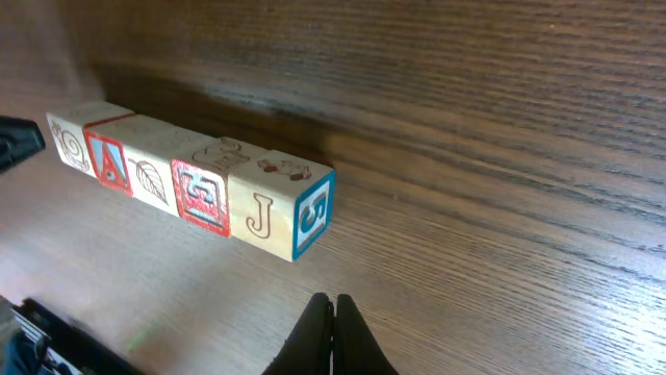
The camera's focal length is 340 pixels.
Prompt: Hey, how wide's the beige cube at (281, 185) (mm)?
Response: 44mm.

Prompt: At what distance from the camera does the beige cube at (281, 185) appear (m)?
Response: 0.120m.

